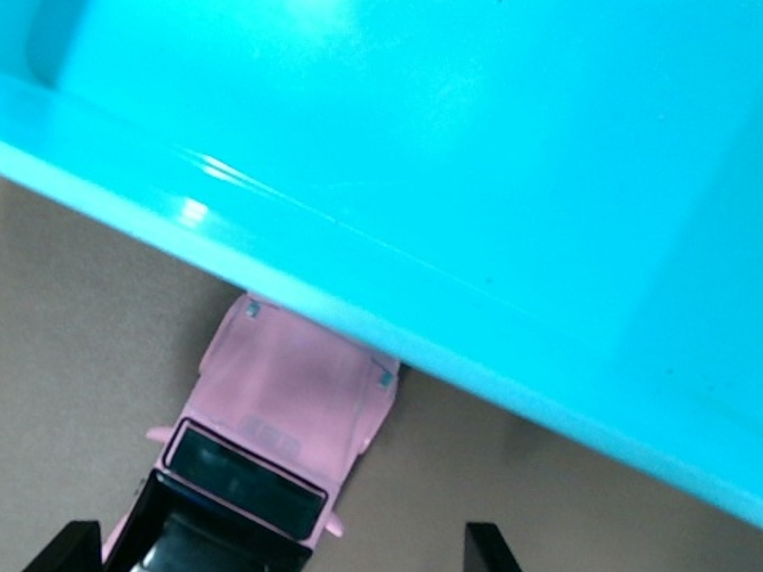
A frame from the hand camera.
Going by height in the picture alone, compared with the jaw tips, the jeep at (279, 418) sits higher.
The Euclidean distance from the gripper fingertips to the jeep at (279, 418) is 4.7 cm.
